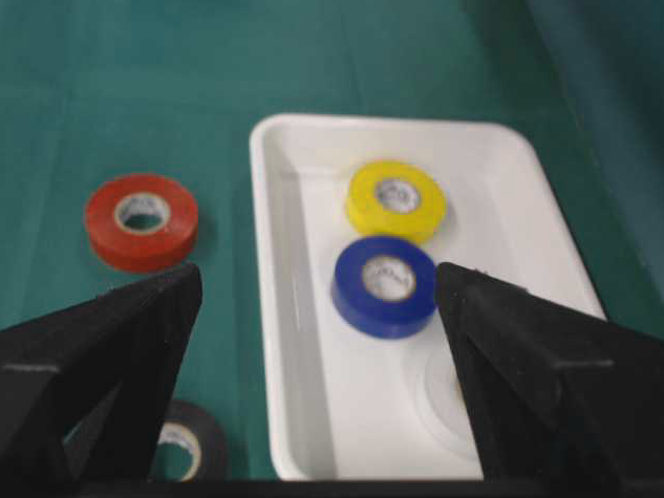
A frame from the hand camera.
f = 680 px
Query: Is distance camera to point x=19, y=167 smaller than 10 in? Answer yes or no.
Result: No.
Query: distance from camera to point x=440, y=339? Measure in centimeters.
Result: I'd estimate 44.6 cm.
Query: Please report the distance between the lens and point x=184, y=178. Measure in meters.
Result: Estimated at 0.495 m.
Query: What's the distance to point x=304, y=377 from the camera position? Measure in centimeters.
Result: About 41.1 cm from the camera.
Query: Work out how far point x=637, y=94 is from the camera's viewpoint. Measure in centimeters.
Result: It's 56.7 cm away.
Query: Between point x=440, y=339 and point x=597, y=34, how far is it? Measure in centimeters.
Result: That's roughly 34.9 cm.
